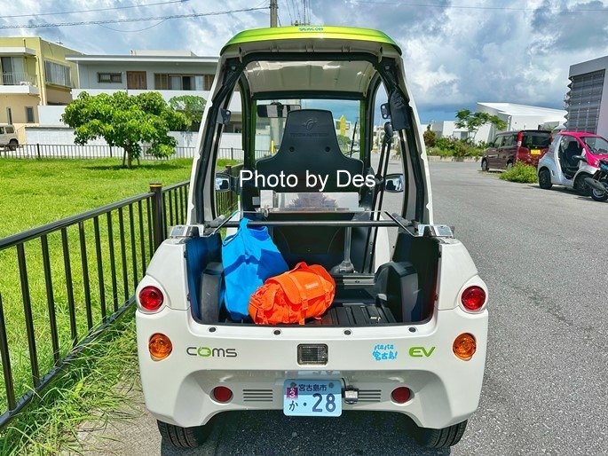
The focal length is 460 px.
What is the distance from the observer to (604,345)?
3.92 meters

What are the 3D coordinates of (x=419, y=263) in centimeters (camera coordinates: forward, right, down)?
(263, 65, 20)

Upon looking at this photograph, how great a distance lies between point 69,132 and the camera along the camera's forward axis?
3020 cm

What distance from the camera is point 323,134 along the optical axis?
3646 mm

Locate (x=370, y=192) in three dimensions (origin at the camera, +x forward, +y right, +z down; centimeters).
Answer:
(409, 59, -32)

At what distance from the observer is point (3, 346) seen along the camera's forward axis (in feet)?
7.68

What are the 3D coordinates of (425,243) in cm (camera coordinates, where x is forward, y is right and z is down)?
(254, 66, 8)

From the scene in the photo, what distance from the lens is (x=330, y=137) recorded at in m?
3.66

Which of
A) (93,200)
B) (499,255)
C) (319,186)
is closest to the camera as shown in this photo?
(319,186)

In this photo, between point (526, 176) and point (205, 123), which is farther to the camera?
point (526, 176)

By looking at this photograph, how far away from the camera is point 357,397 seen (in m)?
2.19

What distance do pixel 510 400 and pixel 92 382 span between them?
2789mm

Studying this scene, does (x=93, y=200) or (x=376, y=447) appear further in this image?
(x=93, y=200)

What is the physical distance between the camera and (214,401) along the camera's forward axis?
7.29ft

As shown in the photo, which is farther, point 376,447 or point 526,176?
point 526,176

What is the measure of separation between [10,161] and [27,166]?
3.18 m

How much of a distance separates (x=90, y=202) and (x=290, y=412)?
9046 mm

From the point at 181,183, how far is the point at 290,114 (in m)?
2.43

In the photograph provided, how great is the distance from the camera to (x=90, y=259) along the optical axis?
5902mm

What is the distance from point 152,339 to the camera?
2123 mm

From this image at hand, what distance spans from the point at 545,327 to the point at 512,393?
1344 millimetres

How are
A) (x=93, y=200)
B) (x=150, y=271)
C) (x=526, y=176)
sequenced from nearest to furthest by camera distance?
1. (x=150, y=271)
2. (x=93, y=200)
3. (x=526, y=176)

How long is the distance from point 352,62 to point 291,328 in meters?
1.96
